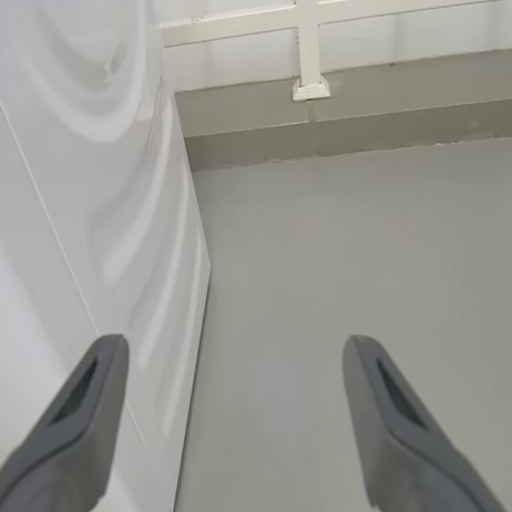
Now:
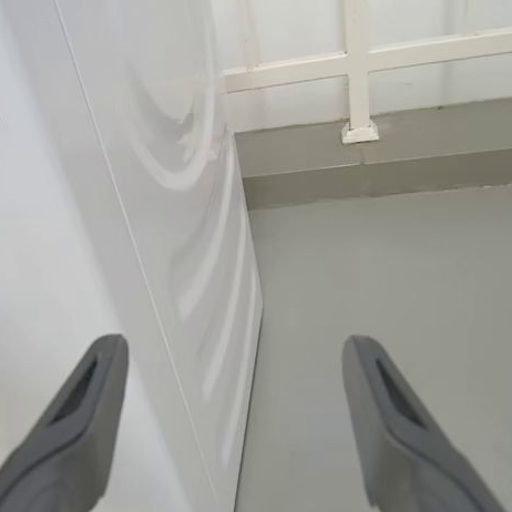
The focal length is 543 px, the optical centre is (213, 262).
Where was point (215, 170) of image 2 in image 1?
[149, 124]
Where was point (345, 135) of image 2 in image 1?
[295, 92]
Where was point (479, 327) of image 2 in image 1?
[427, 286]
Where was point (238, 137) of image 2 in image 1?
[181, 94]
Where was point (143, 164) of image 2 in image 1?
[52, 109]
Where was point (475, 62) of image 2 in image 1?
[428, 16]
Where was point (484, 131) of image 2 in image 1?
[436, 87]
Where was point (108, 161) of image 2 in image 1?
[1, 102]
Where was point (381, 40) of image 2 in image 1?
out of view
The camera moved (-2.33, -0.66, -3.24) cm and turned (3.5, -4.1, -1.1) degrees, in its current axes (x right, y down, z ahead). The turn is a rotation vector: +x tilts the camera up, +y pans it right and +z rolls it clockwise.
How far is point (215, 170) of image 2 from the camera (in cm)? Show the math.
In image 1: (149, 124)
Lens distortion: small
Without the rotation = (149, 124) rotated by (-3.5, 4.1, 1.1) degrees = (191, 159)
Disparity in x = 191 − 215 = -24 px
Pixels from centre = 191 − 213 = -22 px
Depth = (focal length × move right − pixels from centre × move ahead) ÷ disparity = (543 × (-2.33) − (-22) × (-3.24)) ÷ (-24) = (-1265.19 − 71.28) ÷ (-24) = -1336.47 ÷ (-24) = 55.7 cm
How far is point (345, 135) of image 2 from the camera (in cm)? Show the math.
In image 1: (295, 92)
Lens distortion: small
Without the rotation = (295, 92) rotated by (-3.5, 4.1, 1.1) degrees = (336, 128)
Disparity in x = 336 − 345 = -9 px, too small to triangulate
Depth ≈ 104.5 cm
